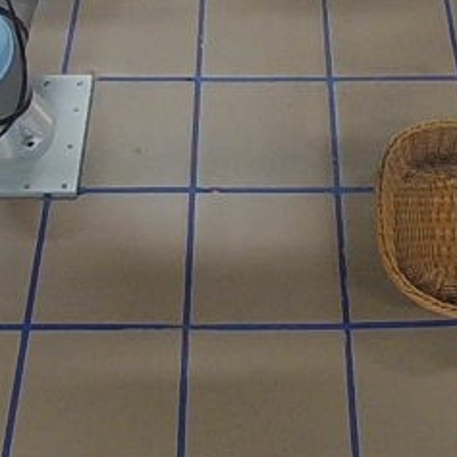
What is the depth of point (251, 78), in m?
1.304
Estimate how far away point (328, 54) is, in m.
1.329
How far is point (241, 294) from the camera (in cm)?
109.0
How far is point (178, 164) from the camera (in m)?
1.208
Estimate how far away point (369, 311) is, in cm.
107.3
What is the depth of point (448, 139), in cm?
117.2
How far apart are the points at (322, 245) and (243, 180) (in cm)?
17.8
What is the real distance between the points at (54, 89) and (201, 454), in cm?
69.5
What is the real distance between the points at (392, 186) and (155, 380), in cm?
47.9
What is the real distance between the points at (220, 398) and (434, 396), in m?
0.304
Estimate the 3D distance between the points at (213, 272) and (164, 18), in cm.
55.9
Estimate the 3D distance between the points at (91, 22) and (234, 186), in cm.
46.9
